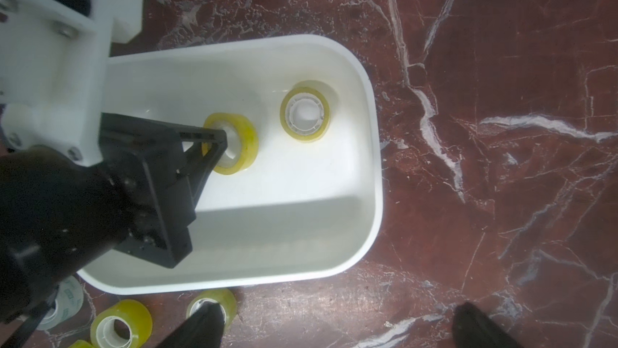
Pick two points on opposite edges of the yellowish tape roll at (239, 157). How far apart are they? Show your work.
Actual span ≈ 4.8 cm
Edge pixels: (226, 113), (239, 170)
Span in the image = √((239 − 226)² + (170 − 113)²) = 58 px
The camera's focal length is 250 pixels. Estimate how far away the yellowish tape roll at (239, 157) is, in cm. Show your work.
Depth = focal length × actual span / span in the image = 250 × 4.8 / 58 = 20.7 cm
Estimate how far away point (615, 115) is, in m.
0.235
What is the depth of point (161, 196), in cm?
12.0
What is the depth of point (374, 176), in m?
0.177
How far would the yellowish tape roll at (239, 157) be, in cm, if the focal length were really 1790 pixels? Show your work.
Depth = focal length × actual span / span in the image = 1790 × 4.8 / 58 = 148.1 cm
